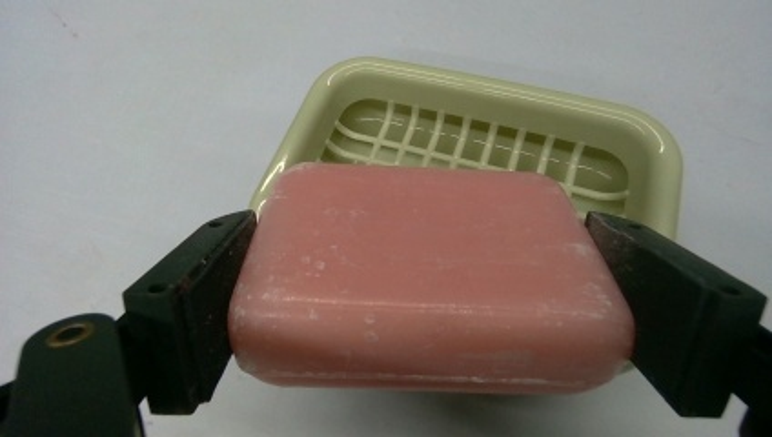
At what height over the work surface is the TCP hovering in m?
About 0.035 m
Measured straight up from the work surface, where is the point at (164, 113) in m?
About 0.000 m
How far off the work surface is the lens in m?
About 0.142 m
